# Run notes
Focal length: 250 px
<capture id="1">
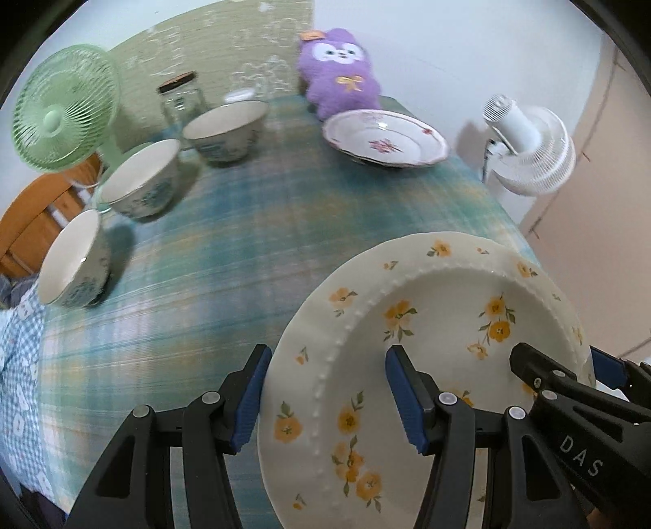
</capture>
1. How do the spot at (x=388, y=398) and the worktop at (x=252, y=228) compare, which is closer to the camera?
spot at (x=388, y=398)
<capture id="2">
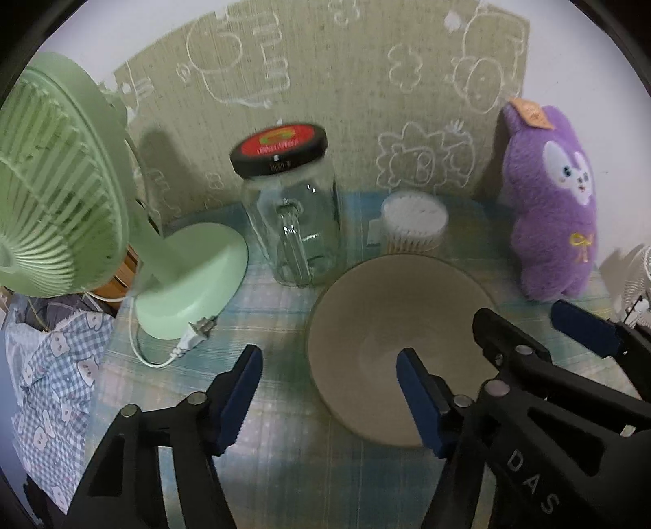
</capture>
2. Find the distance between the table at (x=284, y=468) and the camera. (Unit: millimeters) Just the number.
152
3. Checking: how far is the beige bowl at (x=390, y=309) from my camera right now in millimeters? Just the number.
171
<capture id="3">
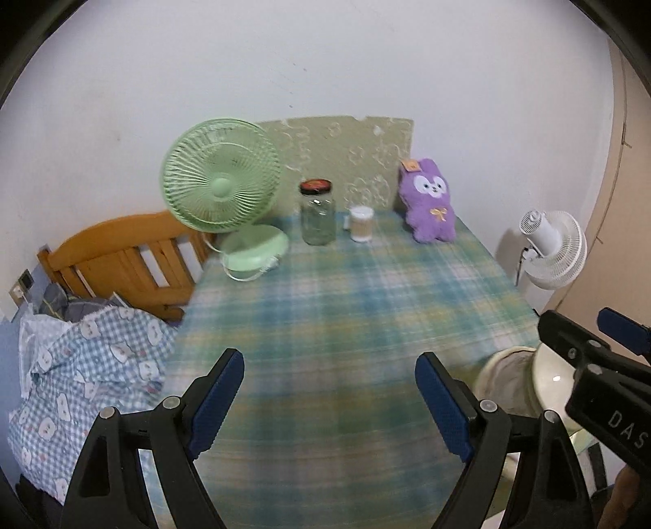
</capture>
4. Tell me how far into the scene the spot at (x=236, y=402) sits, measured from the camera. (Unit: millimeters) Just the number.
308
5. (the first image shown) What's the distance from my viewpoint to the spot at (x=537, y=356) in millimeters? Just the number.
92
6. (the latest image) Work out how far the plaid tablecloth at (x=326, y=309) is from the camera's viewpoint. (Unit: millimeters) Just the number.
434
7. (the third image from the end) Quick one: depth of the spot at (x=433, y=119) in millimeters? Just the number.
533
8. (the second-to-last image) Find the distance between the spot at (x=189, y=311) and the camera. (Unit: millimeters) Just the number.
227
